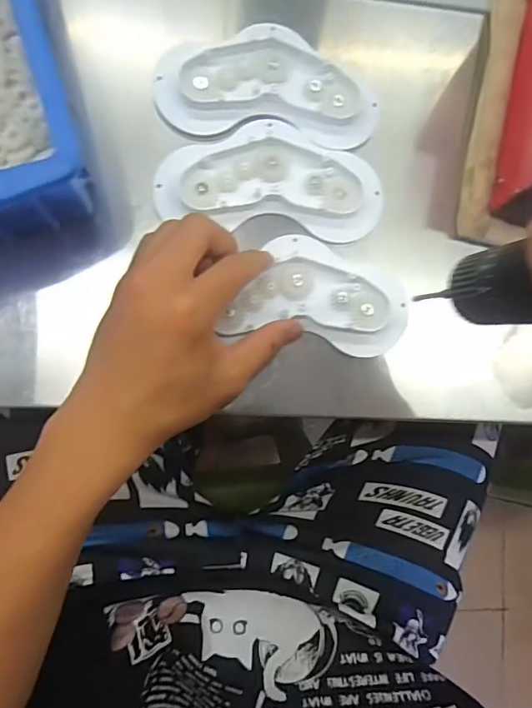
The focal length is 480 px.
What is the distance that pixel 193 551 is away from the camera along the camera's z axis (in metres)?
0.433

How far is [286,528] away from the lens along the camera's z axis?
1.537 feet

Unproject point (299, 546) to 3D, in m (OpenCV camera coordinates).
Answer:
(0.032, 0.185, 0.459)

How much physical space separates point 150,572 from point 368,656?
0.182 meters

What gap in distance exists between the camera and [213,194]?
0.311 m

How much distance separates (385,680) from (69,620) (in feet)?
0.784

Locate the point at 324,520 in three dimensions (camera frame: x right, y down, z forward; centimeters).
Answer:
(5.8, 16.5, 47.4)

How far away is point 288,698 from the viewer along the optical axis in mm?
314

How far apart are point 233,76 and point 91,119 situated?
13.7 cm

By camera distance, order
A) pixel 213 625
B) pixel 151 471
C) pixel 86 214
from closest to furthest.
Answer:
pixel 86 214 < pixel 213 625 < pixel 151 471

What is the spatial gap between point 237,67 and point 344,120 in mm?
80

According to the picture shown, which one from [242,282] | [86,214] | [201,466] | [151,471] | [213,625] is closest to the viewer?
[242,282]

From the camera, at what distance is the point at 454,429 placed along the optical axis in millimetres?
479

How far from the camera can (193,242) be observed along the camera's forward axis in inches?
10.49

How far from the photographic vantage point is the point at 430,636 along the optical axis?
0.465m

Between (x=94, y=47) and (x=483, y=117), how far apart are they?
0.961 ft

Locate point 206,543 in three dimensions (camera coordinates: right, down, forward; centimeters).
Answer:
(-5.5, 17.6, 44.3)

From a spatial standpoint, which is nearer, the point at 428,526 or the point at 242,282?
the point at 242,282

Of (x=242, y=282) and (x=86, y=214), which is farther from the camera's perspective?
(x=86, y=214)

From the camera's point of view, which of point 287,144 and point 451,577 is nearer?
point 287,144

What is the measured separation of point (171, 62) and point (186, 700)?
39.8cm

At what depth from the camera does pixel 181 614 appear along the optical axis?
348 millimetres

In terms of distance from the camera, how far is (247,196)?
0.312 meters
